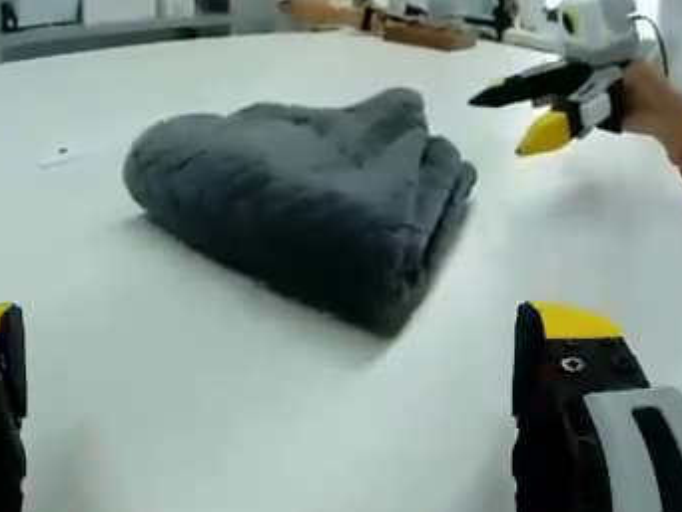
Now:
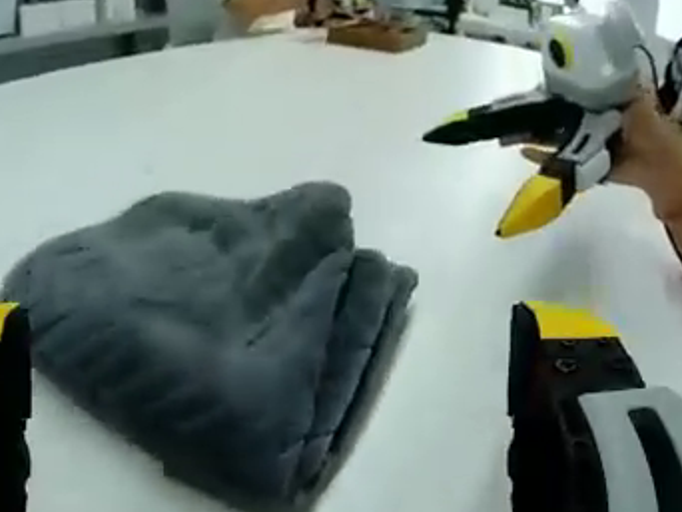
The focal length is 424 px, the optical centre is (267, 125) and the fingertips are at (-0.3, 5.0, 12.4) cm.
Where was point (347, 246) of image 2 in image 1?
[424, 128]
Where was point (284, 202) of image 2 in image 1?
[372, 102]
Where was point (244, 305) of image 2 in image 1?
[345, 162]
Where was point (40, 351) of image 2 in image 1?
[167, 190]
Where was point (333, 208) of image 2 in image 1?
[411, 102]
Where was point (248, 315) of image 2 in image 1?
[349, 164]
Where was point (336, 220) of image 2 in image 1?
[414, 109]
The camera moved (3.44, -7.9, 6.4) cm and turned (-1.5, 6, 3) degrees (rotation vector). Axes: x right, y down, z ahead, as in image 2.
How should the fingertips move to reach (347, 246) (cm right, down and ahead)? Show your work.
In image 1: (424, 128)
Lens distortion: small
Corrected for the turn = (424, 128) rotated by (1.5, -6, -3) degrees = (375, 110)
Parallax in y = 110 − 246 = -136 px
Pixels from centre = 110 − 125 = -15 px
Depth = (focal length × move down − pixels from centre × move ahead) ÷ parallax = (424 × (-7.9) − (-15) × 6.4) ÷ (-136) = (-3349.6 − (-96)) ÷ (-136) = -3253.6 ÷ (-136) = 23.9 cm
Right of the camera ≈ 4.7 cm
Down from the camera ≈ 7.1 cm
Offset = (right, down, depth) − fingertips = (4.7, 7.1, 23.9) − (-0.3, 5.0, 12.4) = (5.0, 2.1, 11.5) cm
Would the fingertips close on that exact spot? no
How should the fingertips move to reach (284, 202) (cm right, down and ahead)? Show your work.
In image 1: (372, 102)
Lens distortion: small
Corrected for the turn = (372, 102) rotated by (1.5, -6, -3) degrees = (324, 87)
Parallax in y = 87 − 202 = -115 px
Pixels from centre = 87 − 125 = -38 px
Depth = (focal length × move down − pixels from centre × move ahead) ÷ parallax = (424 × (-7.9) − (-38) × 6.4) ÷ (-115) = (-3349.6 − (-243.2)) ÷ (-115) = -3106.4 ÷ (-115) = 27.0 cm
Right of the camera = (x − centre x) × depth ÷ focal length = (284 − 267) × 27.0 ÷ 424 = 1.1 cm
Down from the camera = (y − centre y) × depth ÷ focal length = (202 − 125) × 27.0 ÷ 424 = 4.9 cm
Offset = (right, down, depth) − fingertips = (1.1, 4.9, 27.0) − (-0.3, 5.0, 12.4) = (1.4, -0.1, 14.6) cm
Would the fingertips close on that exact spot? no
